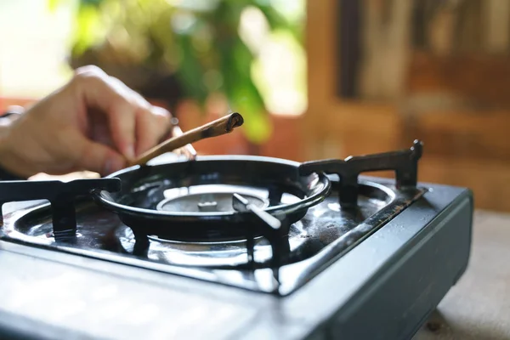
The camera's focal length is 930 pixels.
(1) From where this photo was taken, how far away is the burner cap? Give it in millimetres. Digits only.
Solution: 524
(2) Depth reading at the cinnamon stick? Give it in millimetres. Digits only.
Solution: 526
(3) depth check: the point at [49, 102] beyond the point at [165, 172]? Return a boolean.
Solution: True
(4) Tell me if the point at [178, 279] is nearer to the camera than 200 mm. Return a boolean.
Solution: False
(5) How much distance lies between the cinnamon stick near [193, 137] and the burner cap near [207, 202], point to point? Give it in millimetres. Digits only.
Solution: 38
